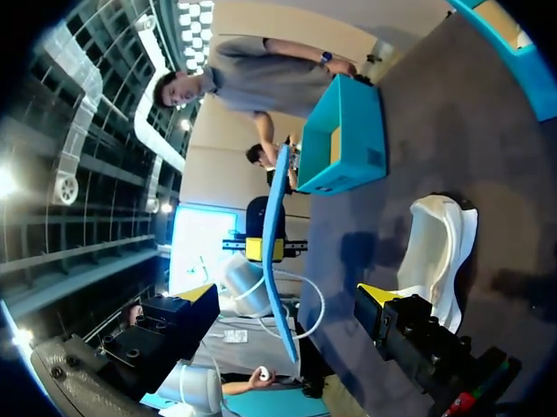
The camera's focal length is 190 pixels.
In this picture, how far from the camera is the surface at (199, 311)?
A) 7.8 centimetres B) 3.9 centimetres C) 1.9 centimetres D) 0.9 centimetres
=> A
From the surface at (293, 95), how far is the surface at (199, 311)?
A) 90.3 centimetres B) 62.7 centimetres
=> A
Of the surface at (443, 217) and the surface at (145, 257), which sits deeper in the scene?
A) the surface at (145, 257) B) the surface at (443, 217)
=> A
